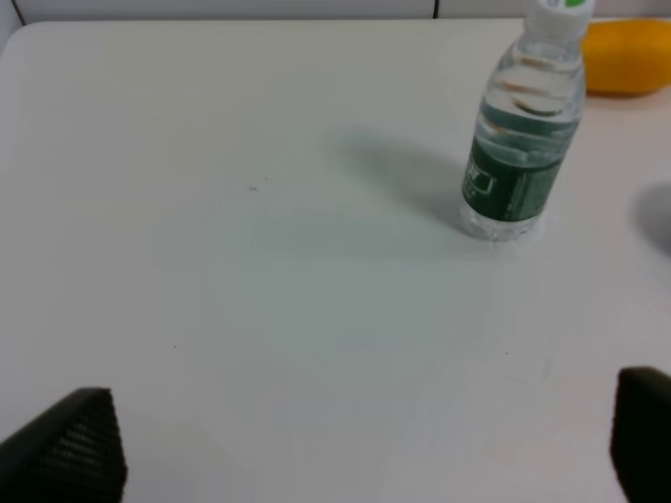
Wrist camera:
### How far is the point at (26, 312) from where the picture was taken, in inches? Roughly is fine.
16

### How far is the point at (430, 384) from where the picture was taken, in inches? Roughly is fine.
14

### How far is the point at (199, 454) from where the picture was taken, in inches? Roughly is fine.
13

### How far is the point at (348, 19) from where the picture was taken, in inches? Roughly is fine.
25

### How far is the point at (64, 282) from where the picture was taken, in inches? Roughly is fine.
16

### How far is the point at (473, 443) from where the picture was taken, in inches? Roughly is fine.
14

